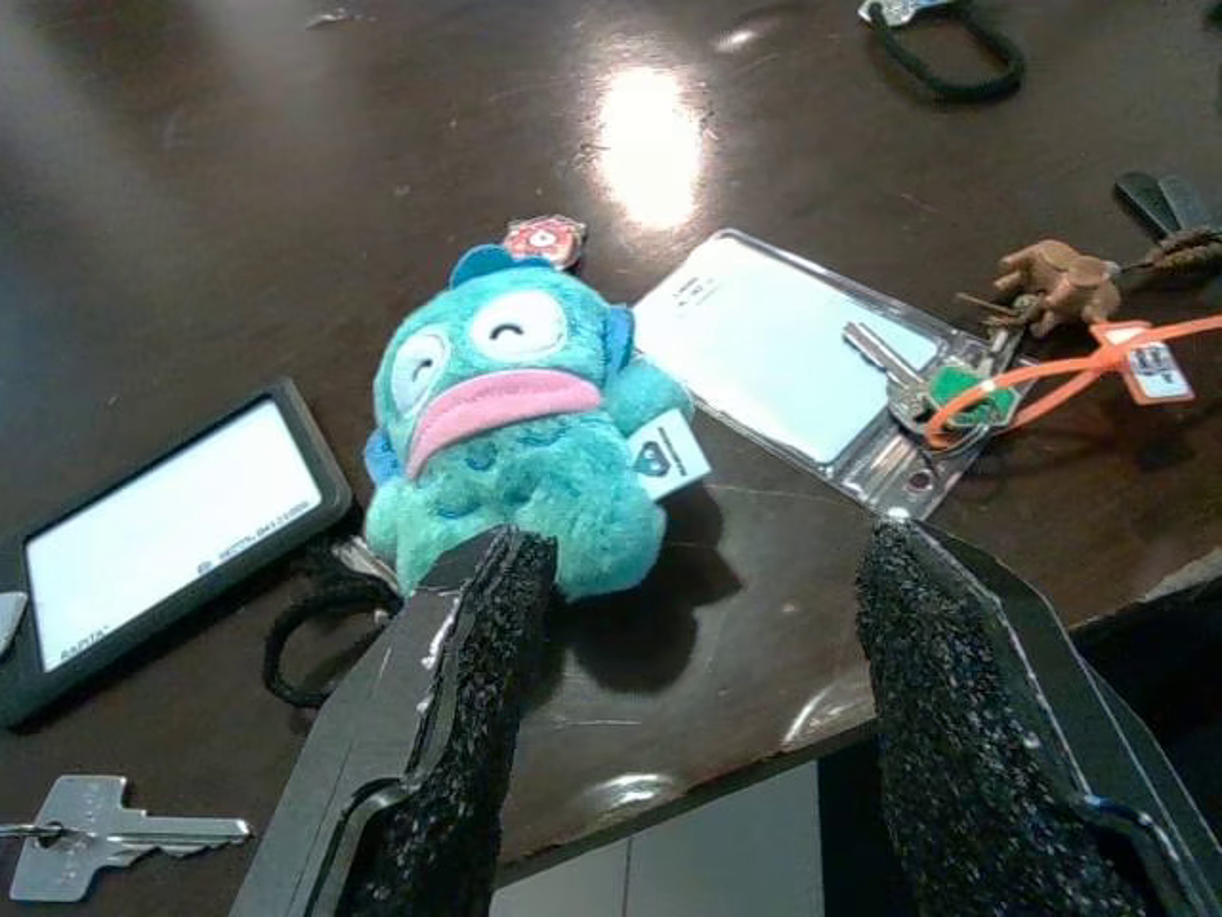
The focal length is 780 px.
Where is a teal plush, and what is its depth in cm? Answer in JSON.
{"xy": [516, 430], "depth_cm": 17.5}
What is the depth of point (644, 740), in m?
0.18
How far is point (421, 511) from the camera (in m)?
0.17
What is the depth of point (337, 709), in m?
0.07
